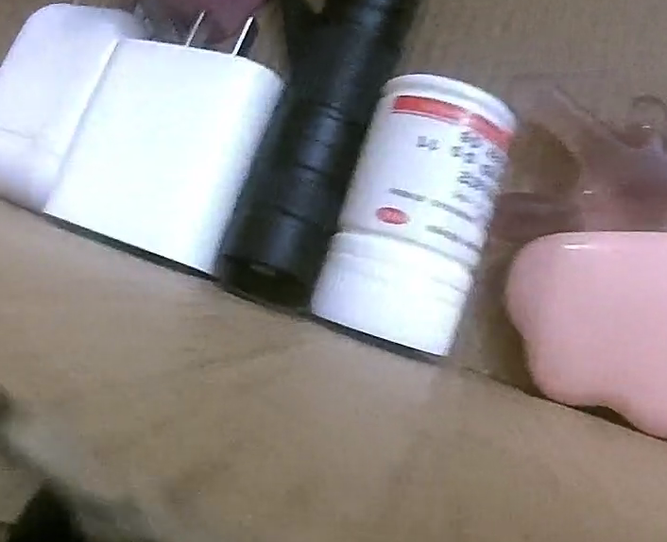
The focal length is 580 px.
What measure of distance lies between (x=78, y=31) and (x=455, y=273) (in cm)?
10.7

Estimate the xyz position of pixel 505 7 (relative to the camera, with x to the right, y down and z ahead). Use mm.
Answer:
(40, -62, 122)

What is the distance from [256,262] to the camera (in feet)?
0.36

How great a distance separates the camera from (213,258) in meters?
0.11

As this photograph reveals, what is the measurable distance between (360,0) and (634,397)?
0.323ft

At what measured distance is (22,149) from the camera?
122 millimetres

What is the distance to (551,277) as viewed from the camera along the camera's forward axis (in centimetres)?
10.4

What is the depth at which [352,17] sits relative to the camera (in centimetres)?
11.6

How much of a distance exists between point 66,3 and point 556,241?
0.14 m

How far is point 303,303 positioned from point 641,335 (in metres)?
0.07

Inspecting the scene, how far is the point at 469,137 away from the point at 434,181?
11 mm

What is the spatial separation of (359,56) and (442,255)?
0.150 feet

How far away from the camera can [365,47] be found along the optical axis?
0.12 metres

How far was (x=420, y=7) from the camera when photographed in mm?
126

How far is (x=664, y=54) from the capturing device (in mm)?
112

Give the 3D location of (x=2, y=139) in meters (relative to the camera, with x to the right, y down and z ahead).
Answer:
(-0.082, -0.032, 0.124)

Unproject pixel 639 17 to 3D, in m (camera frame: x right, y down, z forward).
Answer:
(0.072, -0.060, 0.115)

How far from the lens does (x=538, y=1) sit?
0.396 feet
